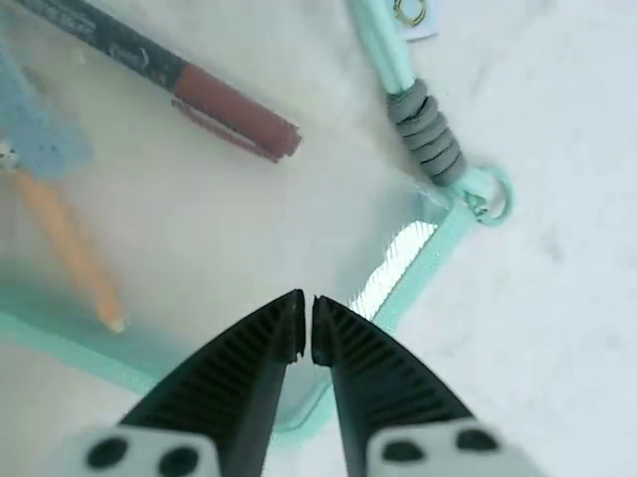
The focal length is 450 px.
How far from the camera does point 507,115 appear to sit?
0.546 feet

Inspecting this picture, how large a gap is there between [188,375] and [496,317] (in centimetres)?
13.8

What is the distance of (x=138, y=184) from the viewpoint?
171 millimetres

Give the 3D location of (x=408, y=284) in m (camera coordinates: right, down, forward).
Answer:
(0.035, 0.019, 0.188)

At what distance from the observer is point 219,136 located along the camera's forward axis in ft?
0.551

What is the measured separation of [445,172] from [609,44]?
2.97 inches

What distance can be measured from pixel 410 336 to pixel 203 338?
0.291ft

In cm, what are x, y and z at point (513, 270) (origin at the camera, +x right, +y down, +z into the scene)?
(7.7, 1.3, 18.6)

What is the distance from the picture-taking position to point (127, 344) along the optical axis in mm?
188

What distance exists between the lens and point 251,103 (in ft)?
0.525

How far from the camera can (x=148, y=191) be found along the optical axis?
17.2 centimetres

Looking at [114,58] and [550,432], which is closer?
[114,58]

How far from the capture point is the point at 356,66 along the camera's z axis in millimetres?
164

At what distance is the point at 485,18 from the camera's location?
0.523ft

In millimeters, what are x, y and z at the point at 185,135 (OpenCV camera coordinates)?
(-52, -39, 168)

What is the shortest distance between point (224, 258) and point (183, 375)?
0.087 m

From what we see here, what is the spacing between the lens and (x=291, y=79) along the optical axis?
16.0 centimetres

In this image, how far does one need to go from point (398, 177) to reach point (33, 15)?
14.2cm

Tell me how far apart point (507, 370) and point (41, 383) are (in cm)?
20.2
